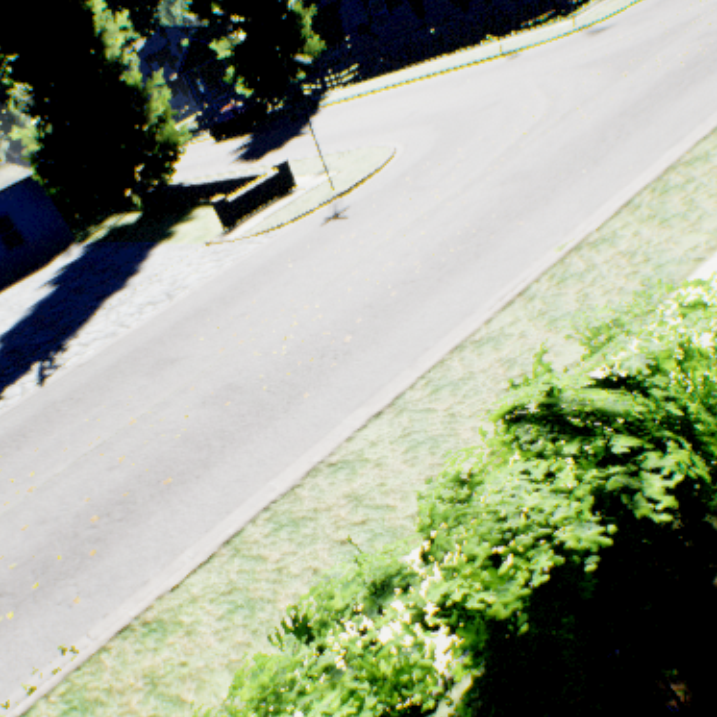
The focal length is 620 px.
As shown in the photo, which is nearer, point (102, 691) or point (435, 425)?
point (102, 691)

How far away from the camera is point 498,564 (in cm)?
348

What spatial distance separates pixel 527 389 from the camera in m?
4.00

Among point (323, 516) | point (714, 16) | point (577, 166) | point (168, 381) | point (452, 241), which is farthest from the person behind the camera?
point (714, 16)

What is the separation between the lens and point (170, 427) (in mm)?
9629

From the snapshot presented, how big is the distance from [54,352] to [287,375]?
346 inches

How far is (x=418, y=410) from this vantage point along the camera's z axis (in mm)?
7491

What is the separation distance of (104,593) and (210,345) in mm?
6110

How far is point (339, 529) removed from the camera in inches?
242

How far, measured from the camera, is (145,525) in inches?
297

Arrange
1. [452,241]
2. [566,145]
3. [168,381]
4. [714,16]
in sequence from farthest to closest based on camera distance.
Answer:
1. [714,16]
2. [566,145]
3. [452,241]
4. [168,381]

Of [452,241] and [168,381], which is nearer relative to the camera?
[168,381]

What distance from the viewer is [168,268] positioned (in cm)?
1856

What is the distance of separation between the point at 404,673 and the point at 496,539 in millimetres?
1001

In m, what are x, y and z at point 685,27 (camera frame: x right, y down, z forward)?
(8.94, -8.98, 19.19)

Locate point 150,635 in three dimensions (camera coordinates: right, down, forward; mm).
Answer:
(-2077, 2775, 5704)

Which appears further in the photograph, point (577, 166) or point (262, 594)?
point (577, 166)

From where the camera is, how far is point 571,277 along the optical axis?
29.4 feet

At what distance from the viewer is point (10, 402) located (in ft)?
44.1

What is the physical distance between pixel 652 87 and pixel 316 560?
47.3ft

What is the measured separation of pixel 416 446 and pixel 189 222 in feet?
62.1

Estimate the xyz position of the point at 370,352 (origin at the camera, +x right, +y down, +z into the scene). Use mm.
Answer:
(141, -34, 9428)

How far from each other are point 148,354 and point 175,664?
28.0 feet
